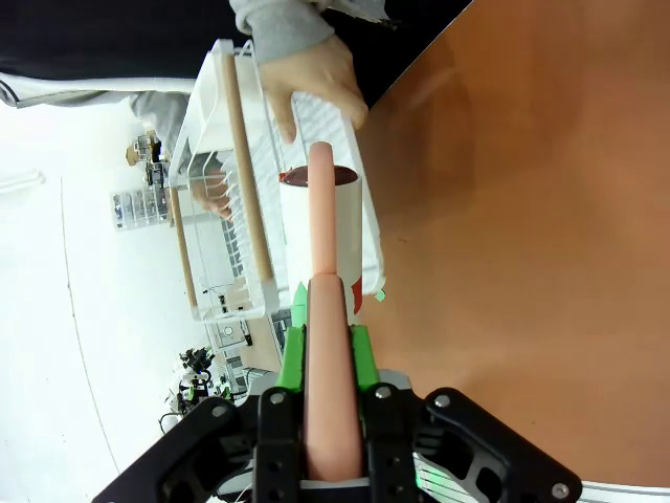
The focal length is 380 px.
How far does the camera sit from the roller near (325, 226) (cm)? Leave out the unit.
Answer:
16.1
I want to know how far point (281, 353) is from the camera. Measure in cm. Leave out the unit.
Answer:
182.0
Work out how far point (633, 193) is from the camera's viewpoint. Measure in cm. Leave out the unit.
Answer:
26.4
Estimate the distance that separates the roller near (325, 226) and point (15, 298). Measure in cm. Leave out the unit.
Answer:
508.3
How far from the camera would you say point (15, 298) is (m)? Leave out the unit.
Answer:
3.406
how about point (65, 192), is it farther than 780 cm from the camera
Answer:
Nope.
